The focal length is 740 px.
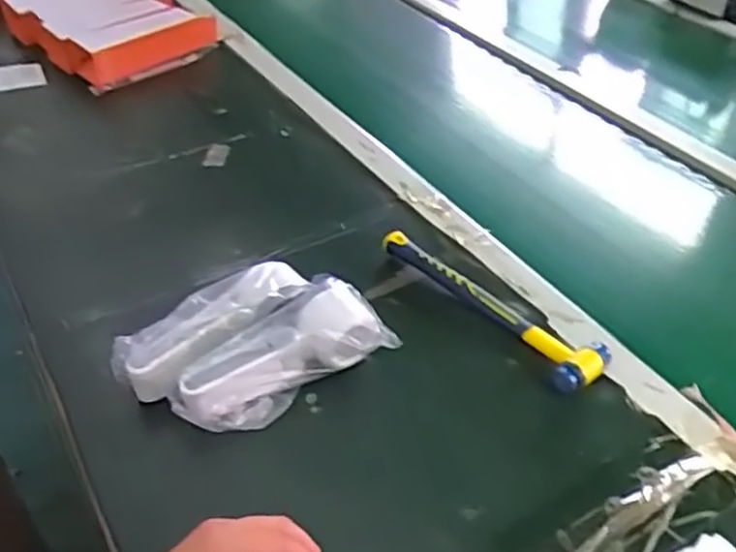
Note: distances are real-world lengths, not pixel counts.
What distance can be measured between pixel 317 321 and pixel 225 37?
66.2 cm

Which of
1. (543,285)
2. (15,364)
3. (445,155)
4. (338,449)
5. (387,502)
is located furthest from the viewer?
(15,364)

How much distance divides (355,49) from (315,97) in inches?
16.96

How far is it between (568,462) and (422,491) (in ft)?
0.375

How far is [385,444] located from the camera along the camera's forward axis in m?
0.589

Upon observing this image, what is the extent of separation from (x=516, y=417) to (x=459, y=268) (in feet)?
0.613

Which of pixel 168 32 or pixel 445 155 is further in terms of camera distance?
pixel 445 155

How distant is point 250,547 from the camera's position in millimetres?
449

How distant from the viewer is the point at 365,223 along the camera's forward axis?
31.05 inches

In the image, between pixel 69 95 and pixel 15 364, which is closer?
pixel 69 95

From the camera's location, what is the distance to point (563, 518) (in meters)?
0.526

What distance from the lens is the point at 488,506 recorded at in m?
0.535

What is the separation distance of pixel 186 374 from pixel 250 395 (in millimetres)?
54

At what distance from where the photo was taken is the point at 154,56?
1053mm

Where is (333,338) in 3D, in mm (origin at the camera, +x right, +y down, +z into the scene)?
(-28, 51, 599)

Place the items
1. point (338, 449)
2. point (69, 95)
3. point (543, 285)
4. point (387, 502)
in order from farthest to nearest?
point (69, 95) > point (543, 285) > point (338, 449) > point (387, 502)

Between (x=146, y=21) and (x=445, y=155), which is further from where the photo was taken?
(x=445, y=155)

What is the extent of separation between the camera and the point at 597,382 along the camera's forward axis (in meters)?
0.614

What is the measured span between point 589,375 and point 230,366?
0.293m

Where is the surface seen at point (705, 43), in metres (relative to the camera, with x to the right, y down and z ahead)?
(0.569, -0.393, 1.241)

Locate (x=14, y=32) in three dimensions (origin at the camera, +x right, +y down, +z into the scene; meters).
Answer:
(-0.535, -0.368, 1.112)

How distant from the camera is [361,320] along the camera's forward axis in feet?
1.996

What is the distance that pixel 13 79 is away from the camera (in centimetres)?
105.6
